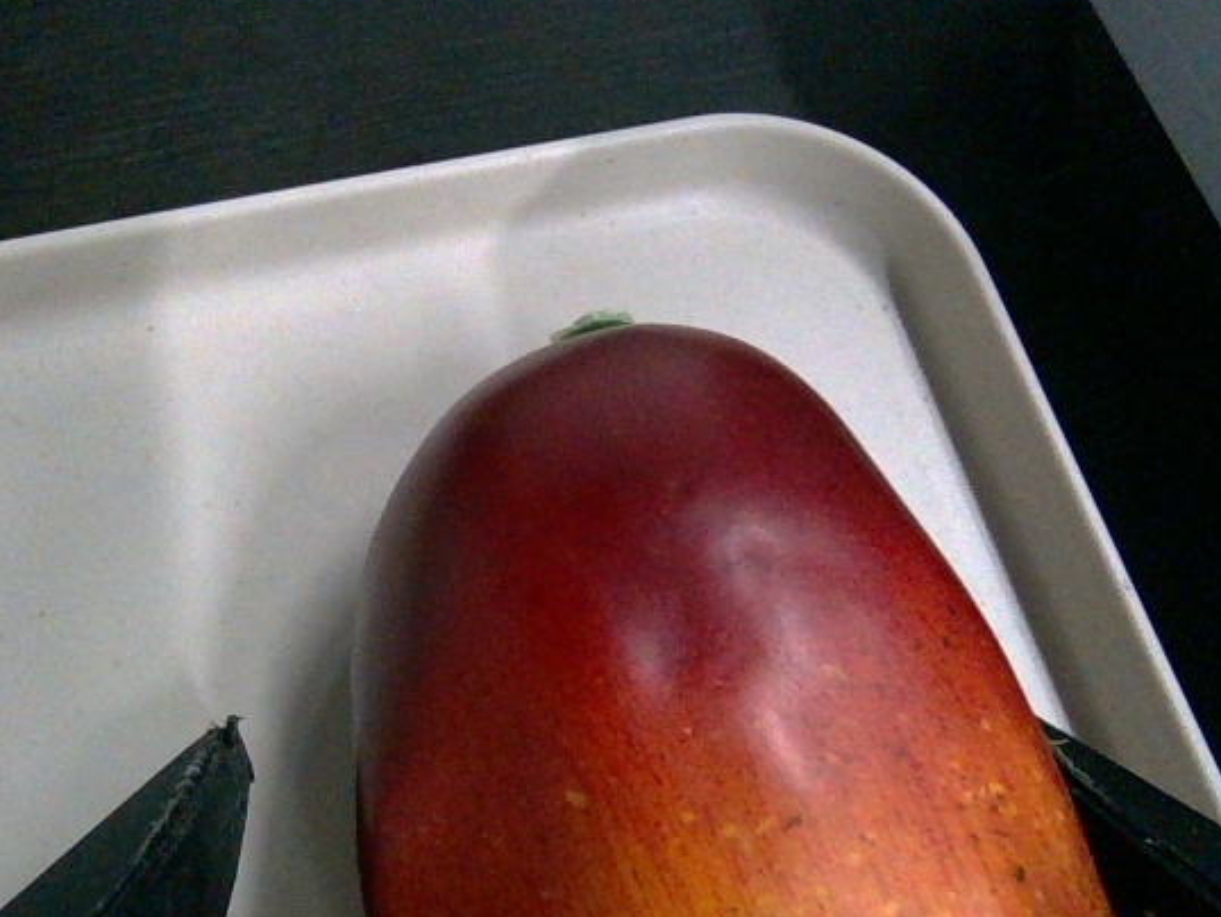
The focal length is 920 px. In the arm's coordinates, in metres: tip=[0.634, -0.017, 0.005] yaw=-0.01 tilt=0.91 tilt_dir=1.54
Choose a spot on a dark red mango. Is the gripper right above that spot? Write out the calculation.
Dark red mango: pixel (734, 718)
Spot straight below the gripper: (608, 735)
Gap right in the image ≈ 0.006 m
Gap up in the image ≈ -0.005 m
Image right, in the arm's axes = (cos(yaw), sin(yaw)) = (cos(-0.01), sin(-0.01)) = (1.000, -0.010)
Image up, in the arm's axes = (-sin(yaw), cos(yaw)) = (0.010, 1.000)
Move = gap right × image right + gap up × image up = 0.006 × (1.000, -0.010) + (-0.005) × (0.010, 1.000) = (0.006, -0.005) m
New position = tip + move = (0.634, -0.017) + (0.006, -0.005) = (0.640, -0.022) m
Distance to move = √(0.006² + (-0.005)²) = 0.008 m
Lined up (within 0.02 m)? 0.008 < 0.02, so yes
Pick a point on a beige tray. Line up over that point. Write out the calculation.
Beige tray: pixel (78, 489)
Spot straight below the gripper: (608, 735)
Gap right in the image ≈ -0.069 m
Gap up in the image ≈ 0.037 m
Image right, in the arm's axes = (cos(yaw), sin(yaw)) = (cos(-0.01), sin(-0.01)) = (1.000, -0.010)
Image up, in the arm's axes = (-sin(yaw), cos(yaw)) = (0.010, 1.000)
Move = gap right × image right + gap up × image up = -0.069 × (1.000, -0.010) + 0.037 × (0.010, 1.000) = (-0.069, 0.038) m
New position = tip + move = (0.634, -0.017) + (-0.069, 0.038) = (0.565, 0.021) m
Distance to move = √((-0.069)² + 0.038²) = 0.079 m
Lined up before the move (within 0.02 m)? 0.079 ≥ 0.02, so no
